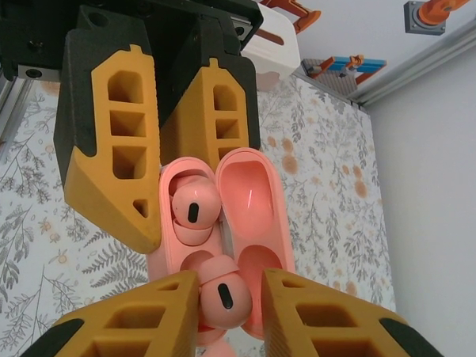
- So, is the open case at (168, 248) within 0.04 metres of the straight line the gripper's pointing along? Return a boolean.
- True
- In image coordinates, is the end effector's position right of the seated earbud at (194, 208)? Return a boolean.
- True
- which way vertically in the image should the gripper go to back away from the seated earbud at (194, 208), down or up?
- Down
